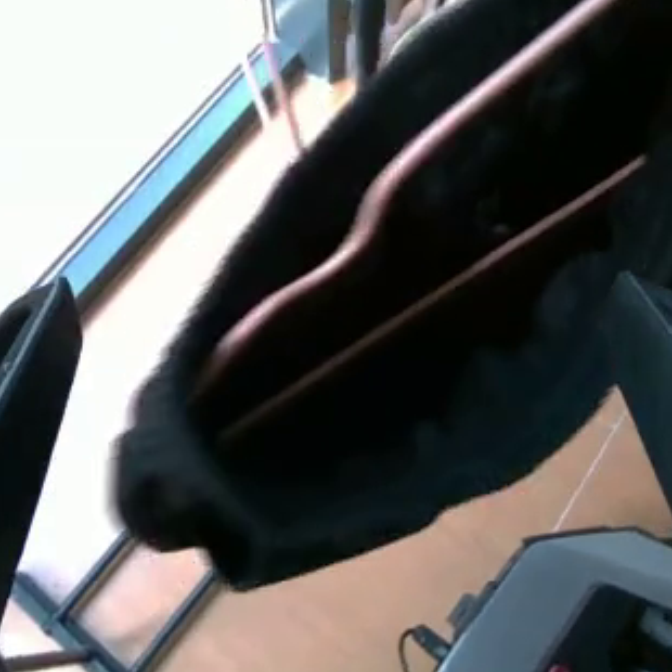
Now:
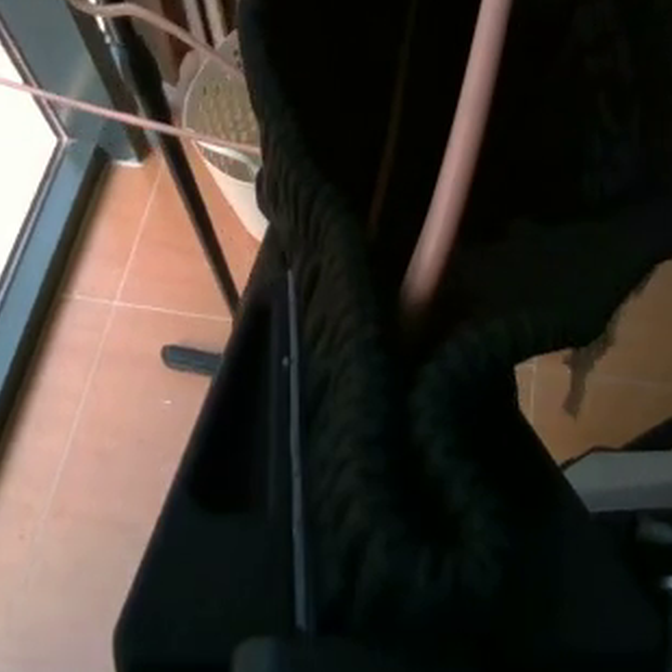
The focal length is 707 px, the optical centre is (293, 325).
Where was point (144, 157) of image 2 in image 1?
[336, 80]
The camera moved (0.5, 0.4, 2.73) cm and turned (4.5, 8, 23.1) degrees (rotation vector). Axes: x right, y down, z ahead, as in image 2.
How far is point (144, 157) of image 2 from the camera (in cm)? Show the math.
In image 1: (336, 80)
Lens distortion: small
With the camera's turn undone = (336, 80) rotated by (-4.5, -8, -23.1) degrees = (152, 159)
Disparity in x = 152 - 144 = 8 px, too small to triangulate
Depth: about 157.1 cm
